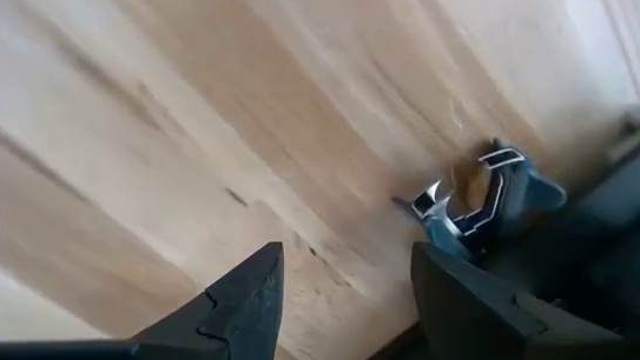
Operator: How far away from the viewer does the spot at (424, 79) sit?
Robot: About 145 mm.
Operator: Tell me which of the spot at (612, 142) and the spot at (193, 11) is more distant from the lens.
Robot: The spot at (612, 142), by depth.
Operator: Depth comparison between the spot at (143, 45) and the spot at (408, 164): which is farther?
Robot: I think the spot at (408, 164).
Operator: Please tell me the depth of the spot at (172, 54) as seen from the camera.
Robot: The spot at (172, 54) sits about 125 mm away.
